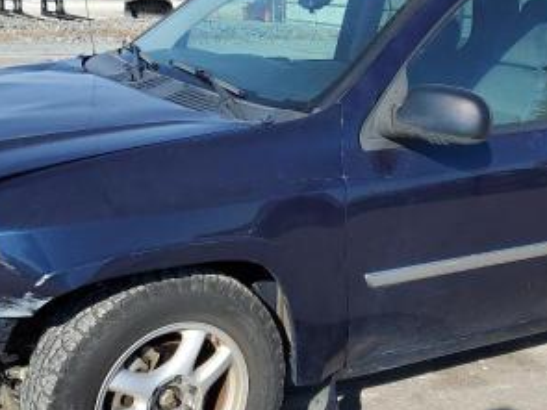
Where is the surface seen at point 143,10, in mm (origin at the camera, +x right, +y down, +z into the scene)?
(-714, -1074, 5453)

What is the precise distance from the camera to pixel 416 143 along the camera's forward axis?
3.32m

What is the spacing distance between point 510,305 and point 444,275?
16.7 inches

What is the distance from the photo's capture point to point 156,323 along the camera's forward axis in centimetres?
300

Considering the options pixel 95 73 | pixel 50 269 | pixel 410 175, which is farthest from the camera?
pixel 95 73

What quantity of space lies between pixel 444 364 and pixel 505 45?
154cm

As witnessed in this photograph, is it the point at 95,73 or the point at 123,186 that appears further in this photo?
the point at 95,73

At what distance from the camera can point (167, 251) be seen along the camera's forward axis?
9.54 ft

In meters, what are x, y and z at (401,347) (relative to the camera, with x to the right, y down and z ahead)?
(0.47, 0.52, 3.56)

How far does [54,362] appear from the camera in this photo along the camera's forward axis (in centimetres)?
291

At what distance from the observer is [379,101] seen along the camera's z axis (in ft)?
10.8

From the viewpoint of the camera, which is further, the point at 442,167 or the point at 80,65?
the point at 80,65

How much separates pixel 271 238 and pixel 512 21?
1406mm

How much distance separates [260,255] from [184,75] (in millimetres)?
1052

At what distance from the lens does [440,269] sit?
3.48m

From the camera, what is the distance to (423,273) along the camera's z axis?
3.44m

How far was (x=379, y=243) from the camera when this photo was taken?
330cm

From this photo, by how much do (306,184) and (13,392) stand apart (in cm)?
117

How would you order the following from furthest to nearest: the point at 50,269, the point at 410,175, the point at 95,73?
1. the point at 95,73
2. the point at 410,175
3. the point at 50,269

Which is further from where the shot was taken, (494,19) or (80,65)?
(80,65)

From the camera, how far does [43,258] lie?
2.76m

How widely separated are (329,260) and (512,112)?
981mm

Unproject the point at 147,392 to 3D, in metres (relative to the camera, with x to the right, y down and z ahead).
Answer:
(-0.39, 0.58, 3.07)
